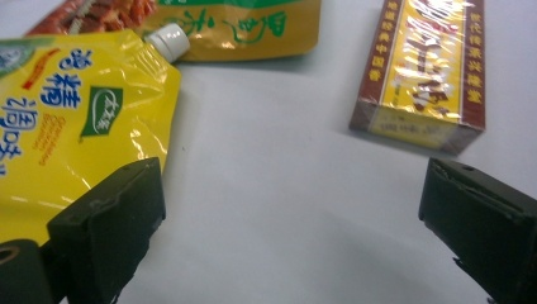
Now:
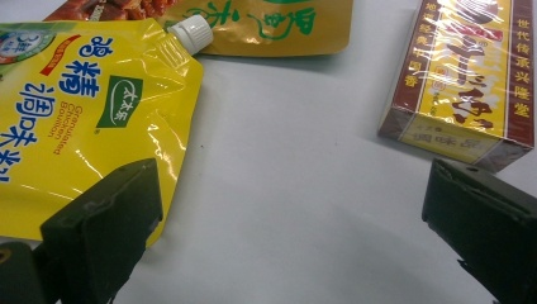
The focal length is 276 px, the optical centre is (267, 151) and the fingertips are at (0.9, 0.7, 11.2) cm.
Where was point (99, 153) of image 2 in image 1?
[84, 162]
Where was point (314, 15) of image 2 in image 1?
[285, 18]
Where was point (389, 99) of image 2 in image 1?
[356, 93]
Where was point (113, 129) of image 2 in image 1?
[96, 138]
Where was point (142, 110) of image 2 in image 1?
[123, 118]
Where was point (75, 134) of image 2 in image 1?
[59, 145]
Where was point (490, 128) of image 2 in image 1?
[447, 114]
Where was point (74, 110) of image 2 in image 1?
[57, 122]
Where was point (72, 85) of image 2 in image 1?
[53, 97]
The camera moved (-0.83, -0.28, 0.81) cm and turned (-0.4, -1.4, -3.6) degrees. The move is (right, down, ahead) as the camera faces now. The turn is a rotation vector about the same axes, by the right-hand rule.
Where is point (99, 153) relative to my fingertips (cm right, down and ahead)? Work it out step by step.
In image 1: (84, 162)
Lens distortion: small
Corrected for the turn = (84, 162) rotated by (0.4, 1.4, 3.6) degrees = (93, 149)
Disparity in x = 93 - 99 = -6 px, too small to triangulate
Estimated depth ~ 14.0 cm
Right of the camera = (x - centre x) * depth / focal length = (99 - 267) * 14.0 / 276 = -8.5 cm
Down from the camera = (y - centre y) * depth / focal length = (153 - 151) * 14.0 / 276 = 0.1 cm
From the fingertips = (right, down, depth) - fingertips = (-8.5, 0.1, 14.0) - (0.9, 0.7, 11.2) = (-9.4, -0.6, 2.8) cm
Between the fingers? no
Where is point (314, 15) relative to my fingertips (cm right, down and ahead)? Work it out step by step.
In image 1: (285, 18)
Lens distortion: small
Corrected for the turn = (285, 18) rotated by (0.4, 1.4, 3.6) degrees = (300, 17)
Disparity in x = 300 - 314 = -14 px
Pixels from centre = 300 - 267 = 33 px
Depth = (focal length * move right - pixels from centre * move ahead) / disparity = (276 * (-0.83) - 33 * 0.81) / (-14) = (-229.08 - 26.73) / (-14) = -255.81 / (-14) = 18.3 cm
Right of the camera = (x - centre x) * depth / focal length = (314 - 267) * 18.3 / 276 = 3.1 cm
Down from the camera = (y - centre y) * depth / focal length = (15 - 151) * 18.3 / 276 = -9.0 cm
From the fingertips = (right, down, depth) - fingertips = (3.1, -9.0, 18.3) - (0.9, 0.7, 11.2) = (2.2, -9.7, 7.1) cm
Between the fingers? no
